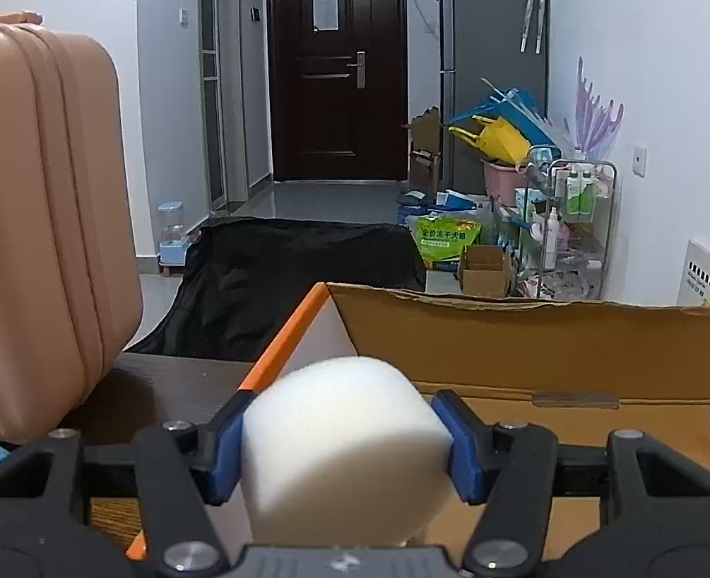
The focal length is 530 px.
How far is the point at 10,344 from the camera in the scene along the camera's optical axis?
0.719 ft

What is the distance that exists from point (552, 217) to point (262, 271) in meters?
1.087

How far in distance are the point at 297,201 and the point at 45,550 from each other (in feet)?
13.125

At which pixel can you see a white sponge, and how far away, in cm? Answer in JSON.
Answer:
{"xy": [342, 447], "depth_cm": 10.7}

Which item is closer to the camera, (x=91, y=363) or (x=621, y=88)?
(x=91, y=363)

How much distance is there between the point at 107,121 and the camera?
28.5 cm

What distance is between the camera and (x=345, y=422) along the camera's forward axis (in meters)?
0.111

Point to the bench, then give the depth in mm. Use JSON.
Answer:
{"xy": [167, 388], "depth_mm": 331}

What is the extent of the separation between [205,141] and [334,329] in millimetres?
3165

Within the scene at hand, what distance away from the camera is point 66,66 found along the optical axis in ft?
0.779

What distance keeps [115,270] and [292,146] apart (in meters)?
4.312

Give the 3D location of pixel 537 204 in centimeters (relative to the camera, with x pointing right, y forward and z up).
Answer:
(68.3, 188.3, 31.1)

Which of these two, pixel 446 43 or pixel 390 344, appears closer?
pixel 390 344

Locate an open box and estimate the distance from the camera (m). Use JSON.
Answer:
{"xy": [562, 338], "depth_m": 0.296}

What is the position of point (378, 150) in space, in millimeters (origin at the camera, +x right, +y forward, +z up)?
(199, 4373, 1170)

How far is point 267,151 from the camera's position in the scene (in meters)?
4.401

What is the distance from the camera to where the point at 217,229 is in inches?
42.03

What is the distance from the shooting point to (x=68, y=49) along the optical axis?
0.243 metres

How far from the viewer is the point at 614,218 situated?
65.44 inches

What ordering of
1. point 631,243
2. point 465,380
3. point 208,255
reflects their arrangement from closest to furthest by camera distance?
point 465,380
point 208,255
point 631,243
